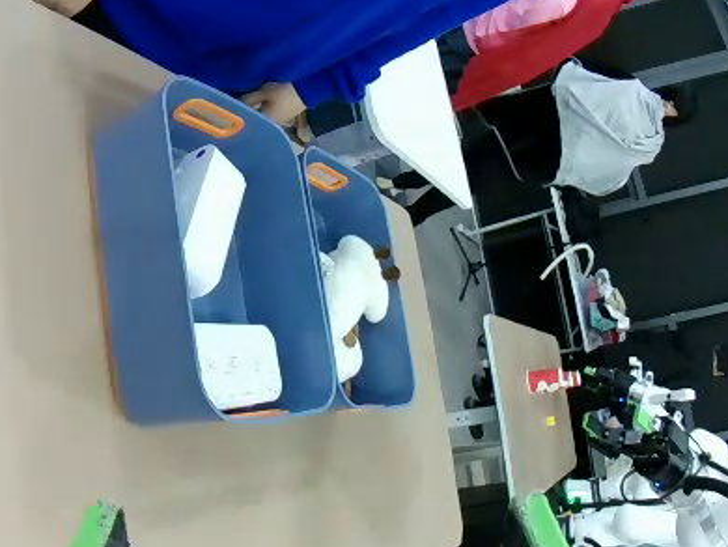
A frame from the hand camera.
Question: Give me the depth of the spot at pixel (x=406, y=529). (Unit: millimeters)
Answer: 891 mm or so.

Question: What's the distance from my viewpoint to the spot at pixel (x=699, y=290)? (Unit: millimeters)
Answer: It's 4340 mm away.

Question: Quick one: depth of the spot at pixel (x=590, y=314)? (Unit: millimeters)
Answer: Maybe 4392 mm.

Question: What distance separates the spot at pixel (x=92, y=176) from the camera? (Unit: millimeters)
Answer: Estimated at 528 mm.

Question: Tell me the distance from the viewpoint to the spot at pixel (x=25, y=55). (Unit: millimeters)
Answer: Roughly 486 mm.

